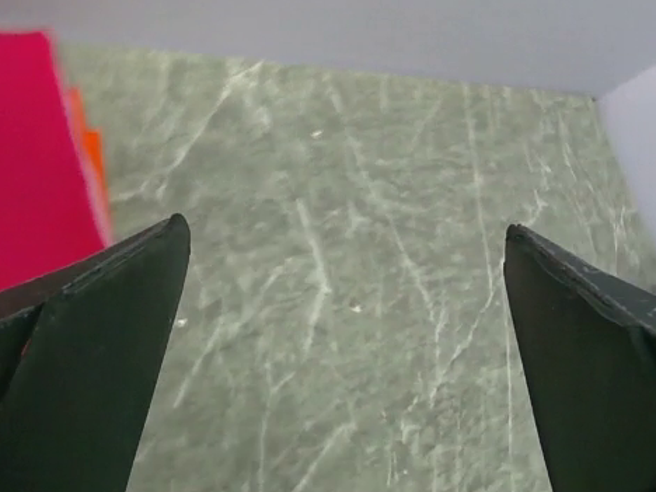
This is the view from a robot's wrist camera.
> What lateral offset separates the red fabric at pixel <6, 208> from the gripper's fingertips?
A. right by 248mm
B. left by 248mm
B
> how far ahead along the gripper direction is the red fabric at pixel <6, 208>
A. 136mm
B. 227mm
A
